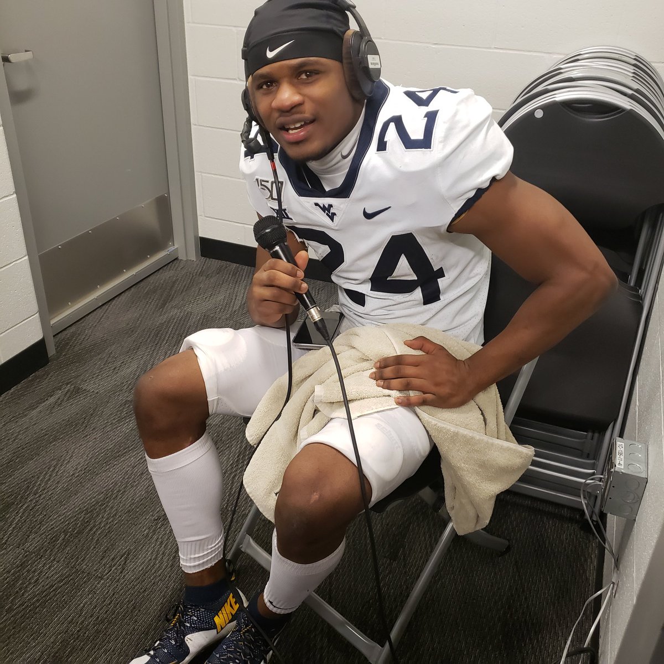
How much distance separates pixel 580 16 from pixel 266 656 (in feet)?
6.19

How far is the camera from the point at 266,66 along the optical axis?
1.00 metres

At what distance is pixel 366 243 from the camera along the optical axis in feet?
3.63

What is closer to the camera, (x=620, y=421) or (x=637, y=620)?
(x=637, y=620)

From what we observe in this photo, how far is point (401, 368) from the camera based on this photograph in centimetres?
102

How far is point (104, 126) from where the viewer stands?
2312 mm

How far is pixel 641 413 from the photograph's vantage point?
4.48 ft

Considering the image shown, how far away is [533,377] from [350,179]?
26.3 inches

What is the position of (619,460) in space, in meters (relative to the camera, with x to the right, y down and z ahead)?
(0.56, 0.25, 1.21)

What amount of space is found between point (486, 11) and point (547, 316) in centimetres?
137

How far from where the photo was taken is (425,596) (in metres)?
1.39

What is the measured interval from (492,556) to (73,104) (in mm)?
1950

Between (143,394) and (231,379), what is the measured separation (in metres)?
0.16

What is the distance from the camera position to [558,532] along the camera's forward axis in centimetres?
156

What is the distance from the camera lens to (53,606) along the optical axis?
133 centimetres

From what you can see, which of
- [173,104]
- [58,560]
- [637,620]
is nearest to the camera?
[637,620]

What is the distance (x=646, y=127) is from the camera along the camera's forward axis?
1.23 metres

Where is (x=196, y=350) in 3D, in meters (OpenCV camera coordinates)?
(-0.25, 0.03, 1.13)

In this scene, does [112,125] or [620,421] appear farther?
[112,125]

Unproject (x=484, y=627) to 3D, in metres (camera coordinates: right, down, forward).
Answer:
(0.32, 0.63, 1.33)

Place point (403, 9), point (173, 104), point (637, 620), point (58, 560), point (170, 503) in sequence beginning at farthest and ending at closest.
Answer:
point (173, 104) → point (403, 9) → point (58, 560) → point (170, 503) → point (637, 620)

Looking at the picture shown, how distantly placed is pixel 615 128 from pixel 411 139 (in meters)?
0.52

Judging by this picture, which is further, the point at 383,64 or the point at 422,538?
the point at 383,64
